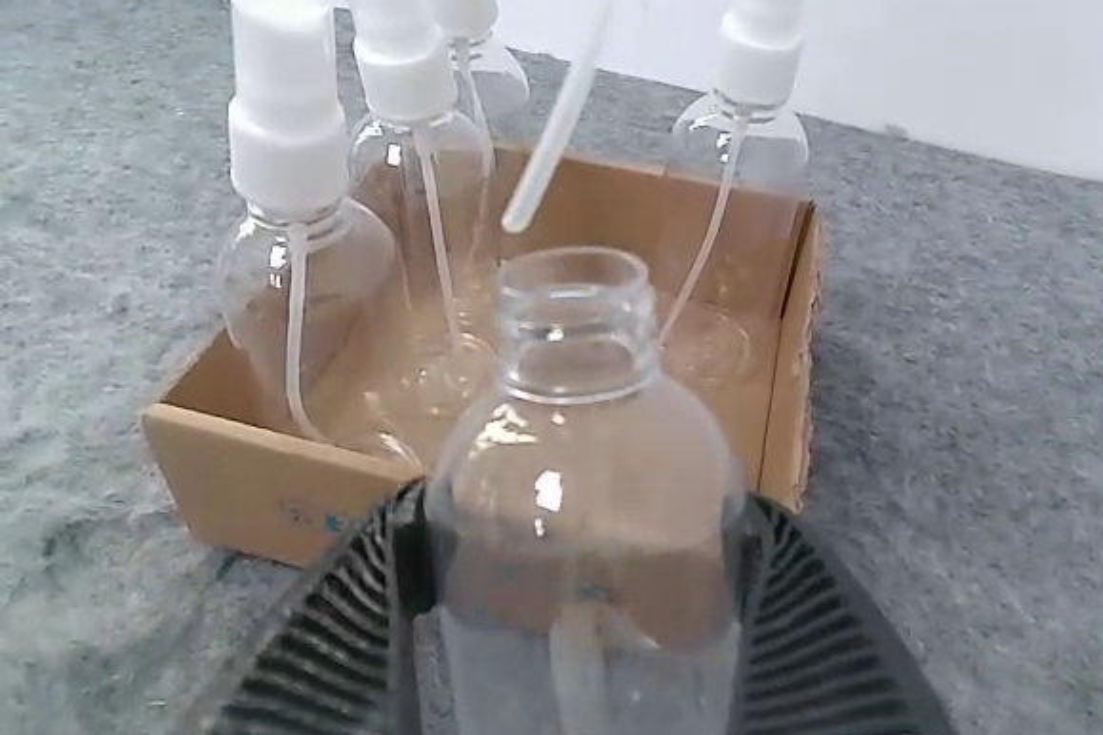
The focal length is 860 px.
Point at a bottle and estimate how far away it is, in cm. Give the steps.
Pixel: (585, 492)
Edges: (429, 517), (740, 517)
Span in the image = 740 − 429 = 311 px
True span ≈ 4.3 cm
Distance = focal length × true span / span in the image = 860 × 4.3 / 311 = 11.9 cm
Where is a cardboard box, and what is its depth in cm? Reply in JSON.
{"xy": [260, 492], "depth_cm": 24.8}
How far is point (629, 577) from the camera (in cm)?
11.4
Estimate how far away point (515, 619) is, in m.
0.118
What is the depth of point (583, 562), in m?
0.114
